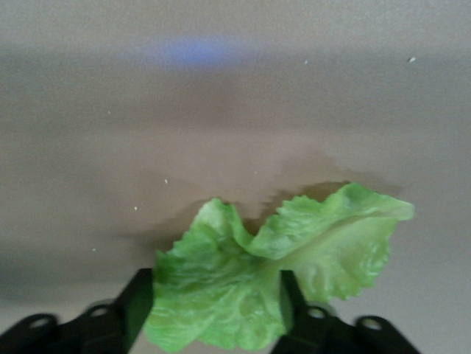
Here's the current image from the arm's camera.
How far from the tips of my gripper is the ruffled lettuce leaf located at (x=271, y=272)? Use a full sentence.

The distance from the fingertips to the ruffled lettuce leaf located at (x=271, y=272) is 3.6 cm.

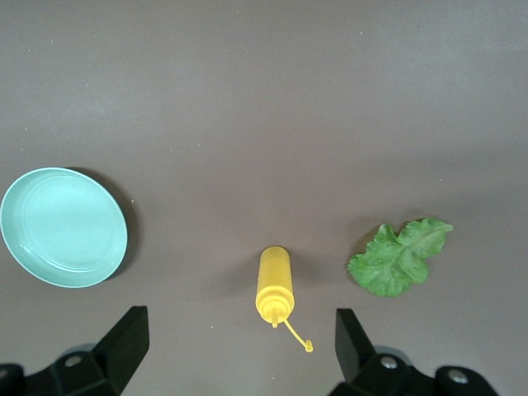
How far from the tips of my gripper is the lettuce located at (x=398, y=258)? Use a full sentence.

The distance from the fingertips to the lettuce located at (x=398, y=258) is 40.5 cm.

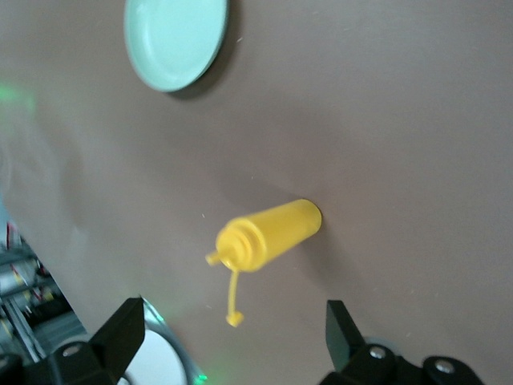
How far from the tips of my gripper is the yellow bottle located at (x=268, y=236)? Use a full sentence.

The distance from the fingertips to the yellow bottle located at (x=268, y=236) is 11.1 cm.

